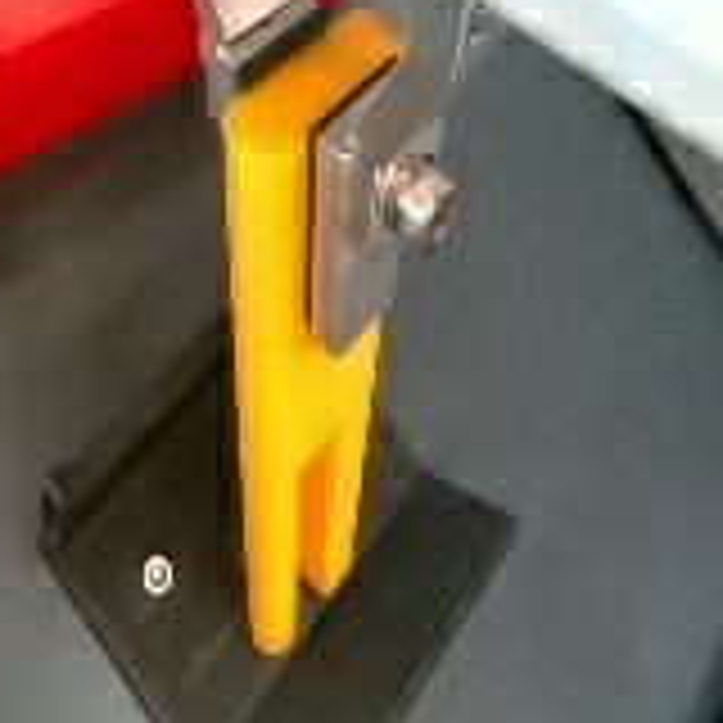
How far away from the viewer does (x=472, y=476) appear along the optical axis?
293 mm

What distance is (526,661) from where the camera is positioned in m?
0.282

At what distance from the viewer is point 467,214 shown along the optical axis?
32.6 centimetres

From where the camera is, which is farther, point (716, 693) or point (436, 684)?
point (716, 693)

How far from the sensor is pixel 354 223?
12.1cm

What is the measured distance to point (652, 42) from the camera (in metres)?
0.069

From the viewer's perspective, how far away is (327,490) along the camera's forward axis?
0.657 ft

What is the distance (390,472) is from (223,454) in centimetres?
6.5

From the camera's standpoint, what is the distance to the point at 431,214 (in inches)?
4.47

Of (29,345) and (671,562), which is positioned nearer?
(29,345)

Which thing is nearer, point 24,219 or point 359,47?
point 359,47

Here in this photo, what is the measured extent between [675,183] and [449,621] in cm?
25.1

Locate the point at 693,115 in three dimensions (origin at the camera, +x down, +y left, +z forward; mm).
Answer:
(-17, -31, 71)

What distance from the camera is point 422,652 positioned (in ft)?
0.732

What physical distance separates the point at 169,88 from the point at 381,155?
18.9 cm

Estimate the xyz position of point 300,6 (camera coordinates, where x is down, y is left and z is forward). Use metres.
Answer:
(-0.049, 0.011, 0.131)

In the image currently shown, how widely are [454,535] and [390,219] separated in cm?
15.1

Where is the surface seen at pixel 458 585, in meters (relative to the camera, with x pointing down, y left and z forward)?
(0.056, -0.032, 0.236)

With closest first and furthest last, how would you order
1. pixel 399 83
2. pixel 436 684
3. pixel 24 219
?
pixel 399 83
pixel 24 219
pixel 436 684

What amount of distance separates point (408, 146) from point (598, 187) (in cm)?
27.9

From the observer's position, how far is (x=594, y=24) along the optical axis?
72mm

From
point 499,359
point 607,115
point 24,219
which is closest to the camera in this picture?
point 24,219

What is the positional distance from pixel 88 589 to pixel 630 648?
222mm
